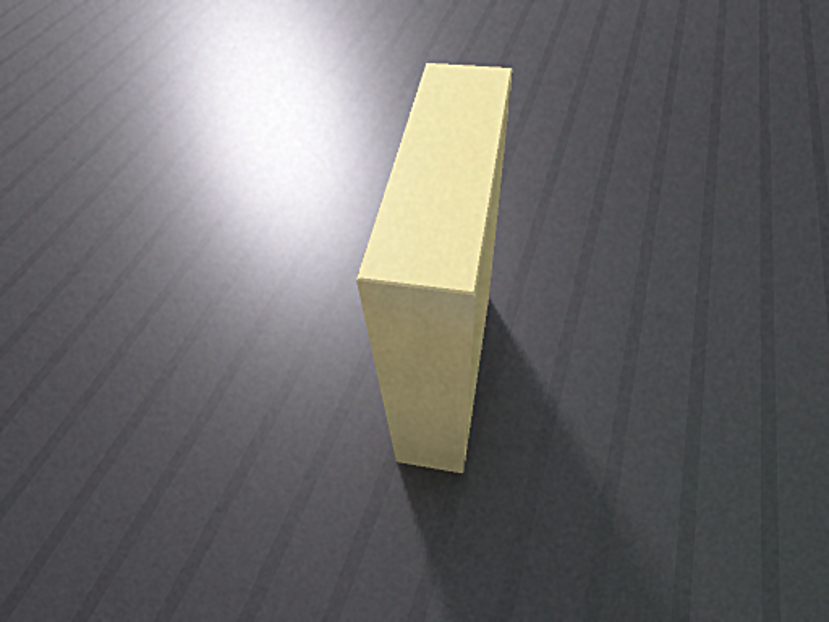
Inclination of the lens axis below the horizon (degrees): 55°
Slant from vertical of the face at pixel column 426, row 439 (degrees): 0°
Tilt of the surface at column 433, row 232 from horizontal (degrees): 0°
